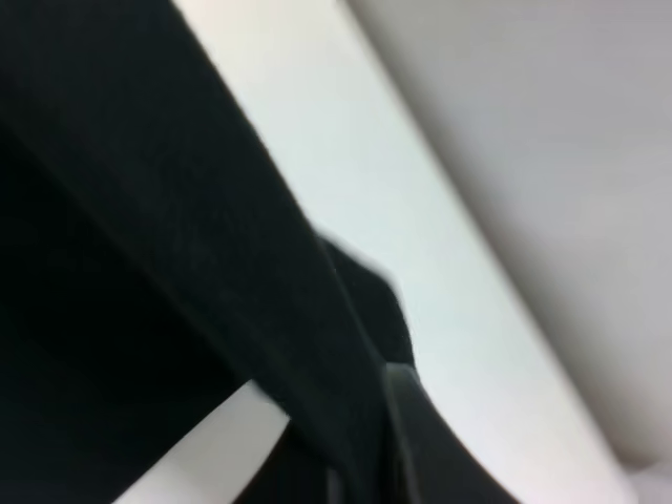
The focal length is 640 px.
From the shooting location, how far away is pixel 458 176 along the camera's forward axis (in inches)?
14.78

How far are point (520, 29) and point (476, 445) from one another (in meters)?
0.254

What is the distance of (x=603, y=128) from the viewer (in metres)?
0.305

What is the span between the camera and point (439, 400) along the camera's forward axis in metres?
0.101

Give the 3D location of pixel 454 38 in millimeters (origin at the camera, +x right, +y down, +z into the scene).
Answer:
(58, -108, 323)

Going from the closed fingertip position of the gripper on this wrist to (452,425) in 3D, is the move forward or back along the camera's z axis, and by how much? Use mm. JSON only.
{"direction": "back", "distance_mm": 26}

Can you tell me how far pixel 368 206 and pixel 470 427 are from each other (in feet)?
0.470

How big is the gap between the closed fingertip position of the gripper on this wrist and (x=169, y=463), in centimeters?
16.5

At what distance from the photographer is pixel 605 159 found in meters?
0.316

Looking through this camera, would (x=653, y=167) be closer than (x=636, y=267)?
Yes

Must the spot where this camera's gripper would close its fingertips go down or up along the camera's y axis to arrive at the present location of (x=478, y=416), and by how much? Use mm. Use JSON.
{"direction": "down", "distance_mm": 65}

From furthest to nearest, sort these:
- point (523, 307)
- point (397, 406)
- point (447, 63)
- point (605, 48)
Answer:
point (523, 307) → point (447, 63) → point (605, 48) → point (397, 406)

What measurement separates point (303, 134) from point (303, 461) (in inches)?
9.58

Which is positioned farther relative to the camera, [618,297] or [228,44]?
[618,297]

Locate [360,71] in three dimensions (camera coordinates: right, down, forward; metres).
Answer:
(0.012, -0.094, 0.333)

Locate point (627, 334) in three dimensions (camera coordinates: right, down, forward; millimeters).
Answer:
(177, 50, 395)

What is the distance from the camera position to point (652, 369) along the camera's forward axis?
40.2 centimetres

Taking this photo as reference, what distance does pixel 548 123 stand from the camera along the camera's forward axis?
1.056ft

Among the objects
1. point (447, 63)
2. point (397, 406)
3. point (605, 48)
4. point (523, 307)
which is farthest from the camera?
point (523, 307)

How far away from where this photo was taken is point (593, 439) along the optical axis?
0.431 metres

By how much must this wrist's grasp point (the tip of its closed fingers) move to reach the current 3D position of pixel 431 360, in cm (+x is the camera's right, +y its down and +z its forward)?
(4.9, 3.0, 23.5)

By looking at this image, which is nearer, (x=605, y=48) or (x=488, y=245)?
(x=605, y=48)

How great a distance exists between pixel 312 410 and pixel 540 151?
0.275m

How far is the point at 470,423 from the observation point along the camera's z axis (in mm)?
369

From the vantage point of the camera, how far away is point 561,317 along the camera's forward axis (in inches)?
16.73

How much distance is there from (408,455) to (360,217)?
24.5cm

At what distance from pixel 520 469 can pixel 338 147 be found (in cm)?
22.6
